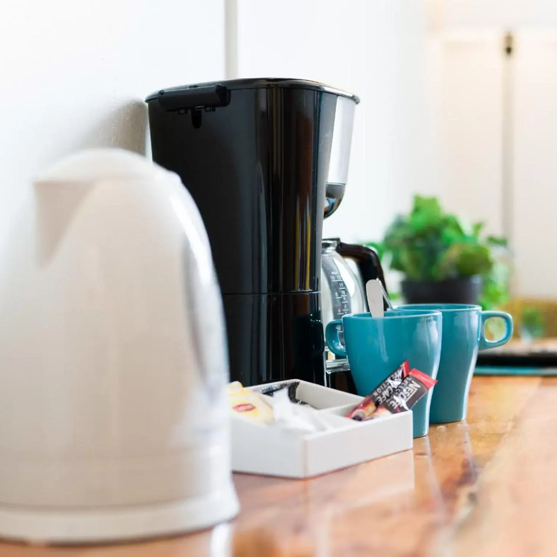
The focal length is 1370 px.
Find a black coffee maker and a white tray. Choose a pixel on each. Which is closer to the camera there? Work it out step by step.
Black coffee maker: pixel (261, 206), depth: about 120.3 cm
White tray: pixel (320, 443), depth: about 106.9 cm
Compare the depths: 106.9 < 120.3
Closer to the camera: white tray
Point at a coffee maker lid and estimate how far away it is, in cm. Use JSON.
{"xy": [258, 85], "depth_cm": 117.9}
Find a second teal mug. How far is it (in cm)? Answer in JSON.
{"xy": [390, 350], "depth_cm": 120.9}
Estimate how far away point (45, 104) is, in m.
1.10
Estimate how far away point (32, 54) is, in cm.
108.5
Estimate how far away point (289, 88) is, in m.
1.19
